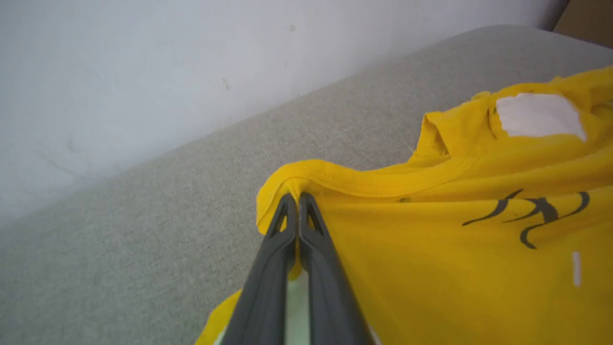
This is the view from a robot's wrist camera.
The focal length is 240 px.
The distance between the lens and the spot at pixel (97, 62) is 27.7 cm.
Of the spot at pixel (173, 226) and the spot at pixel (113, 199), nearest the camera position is the spot at pixel (173, 226).
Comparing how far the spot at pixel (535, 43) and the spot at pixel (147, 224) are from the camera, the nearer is the spot at pixel (147, 224).
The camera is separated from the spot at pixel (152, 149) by 37.7 cm.
